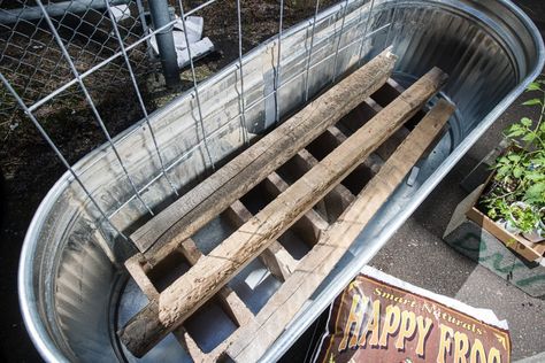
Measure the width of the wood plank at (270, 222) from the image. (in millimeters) 74 mm
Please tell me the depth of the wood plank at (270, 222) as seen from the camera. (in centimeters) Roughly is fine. 121 cm
